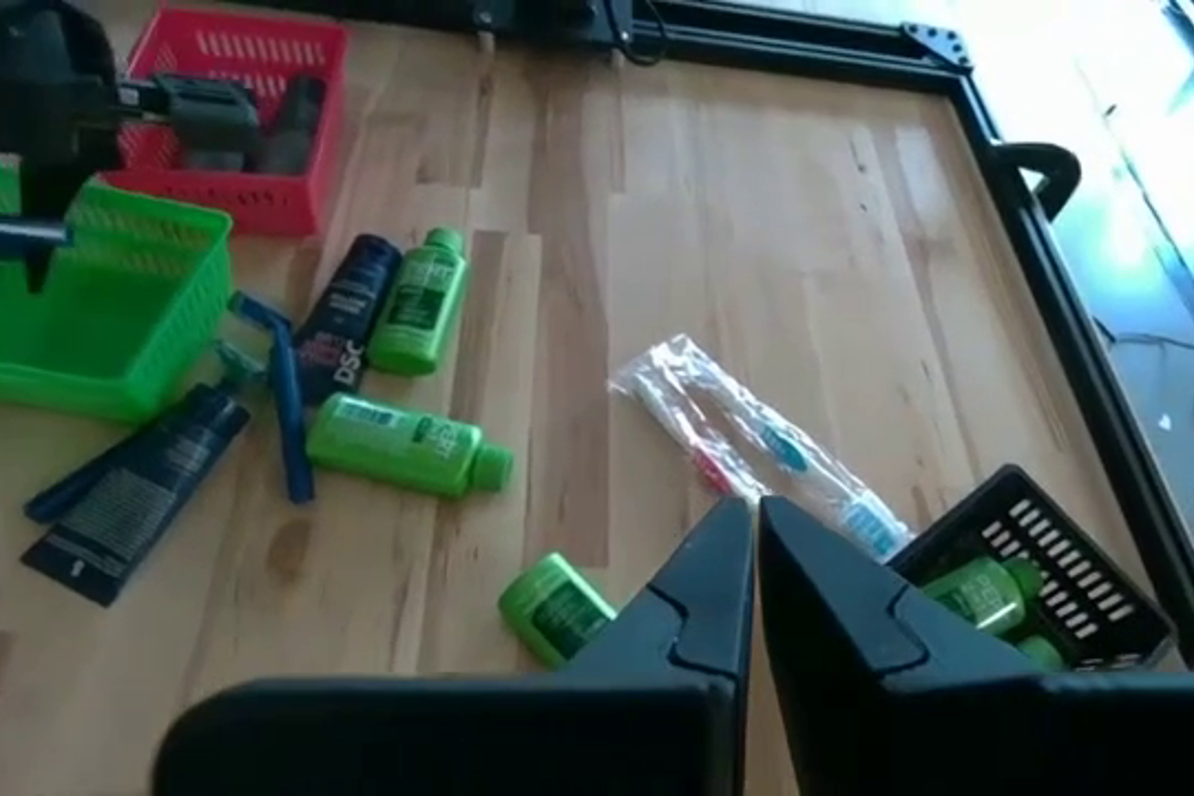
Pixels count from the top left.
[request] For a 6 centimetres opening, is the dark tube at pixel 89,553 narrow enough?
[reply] Yep.
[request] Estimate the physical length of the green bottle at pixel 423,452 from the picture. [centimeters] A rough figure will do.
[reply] 10 centimetres.
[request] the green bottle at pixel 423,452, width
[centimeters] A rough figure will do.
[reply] 4 centimetres.
